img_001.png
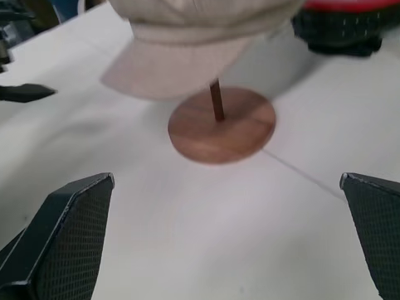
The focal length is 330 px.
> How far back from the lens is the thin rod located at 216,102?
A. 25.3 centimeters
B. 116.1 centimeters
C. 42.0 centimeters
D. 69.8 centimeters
C
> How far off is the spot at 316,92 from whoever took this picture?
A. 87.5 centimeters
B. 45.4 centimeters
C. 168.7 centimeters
B
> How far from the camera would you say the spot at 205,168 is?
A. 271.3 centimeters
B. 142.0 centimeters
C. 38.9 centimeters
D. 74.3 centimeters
C
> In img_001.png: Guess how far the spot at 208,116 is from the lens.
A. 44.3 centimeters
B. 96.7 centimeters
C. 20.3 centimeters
A
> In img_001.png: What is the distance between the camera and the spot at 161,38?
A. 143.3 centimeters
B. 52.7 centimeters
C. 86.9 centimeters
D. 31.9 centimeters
D
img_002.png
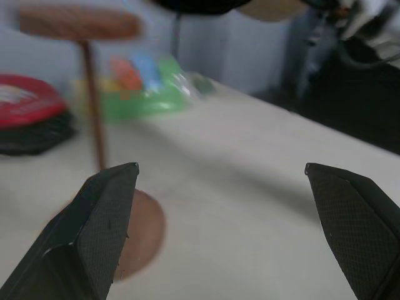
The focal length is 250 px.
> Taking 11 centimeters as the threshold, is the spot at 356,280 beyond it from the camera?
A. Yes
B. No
B
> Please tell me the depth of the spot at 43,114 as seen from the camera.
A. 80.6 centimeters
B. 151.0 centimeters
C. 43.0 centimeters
C
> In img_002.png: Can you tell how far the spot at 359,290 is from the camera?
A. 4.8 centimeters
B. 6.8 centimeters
B
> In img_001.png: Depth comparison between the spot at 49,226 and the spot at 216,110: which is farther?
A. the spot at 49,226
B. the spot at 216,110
B
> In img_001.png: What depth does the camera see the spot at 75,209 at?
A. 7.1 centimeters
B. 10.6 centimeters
A
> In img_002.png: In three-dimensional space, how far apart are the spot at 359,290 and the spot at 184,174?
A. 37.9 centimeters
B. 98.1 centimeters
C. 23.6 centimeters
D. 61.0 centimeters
A
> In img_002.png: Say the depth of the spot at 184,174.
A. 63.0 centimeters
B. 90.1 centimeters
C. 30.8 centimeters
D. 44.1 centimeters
D
